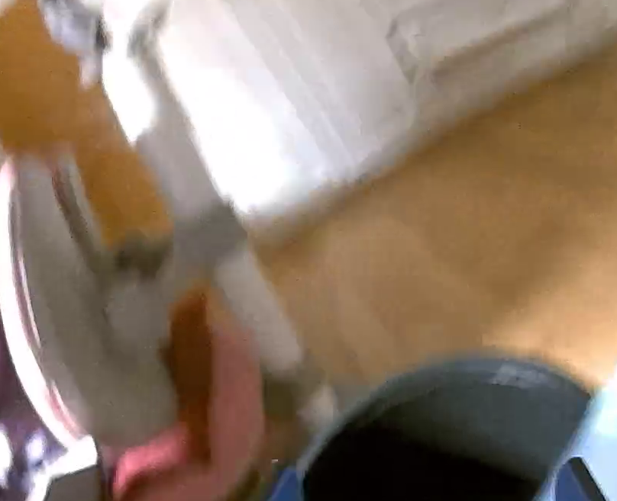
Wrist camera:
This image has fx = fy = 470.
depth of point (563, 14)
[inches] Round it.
73 in.
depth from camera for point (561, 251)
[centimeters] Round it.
103 cm.
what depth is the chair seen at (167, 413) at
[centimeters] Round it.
The chair seen at (167, 413) sits about 59 cm away.
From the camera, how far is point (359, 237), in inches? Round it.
That's 65 in.
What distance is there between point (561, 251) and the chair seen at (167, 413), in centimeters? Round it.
Best guess: 94 cm.
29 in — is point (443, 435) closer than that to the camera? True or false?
true
